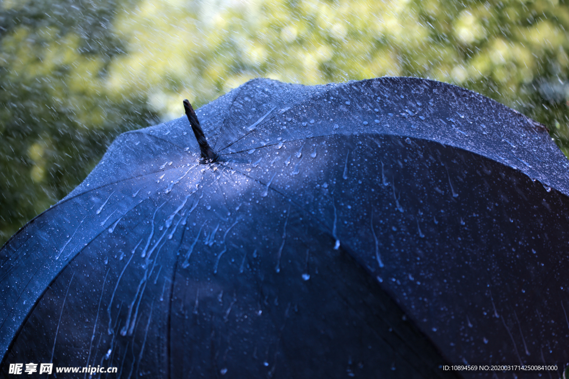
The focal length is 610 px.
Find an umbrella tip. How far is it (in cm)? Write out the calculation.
Location: (199, 134)
Edge pixels: (184, 99), (212, 161)
Span in the image = sqrt((212 - 184)^2 + (161 - 99)^2) = 68 px
Physical span: about 7.0 cm
Distance = focal length * physical span / span in the image = 610 * 7.0 / 68 = 62.8 cm
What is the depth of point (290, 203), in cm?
59.1
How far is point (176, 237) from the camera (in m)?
0.613
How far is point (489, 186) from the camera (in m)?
0.624
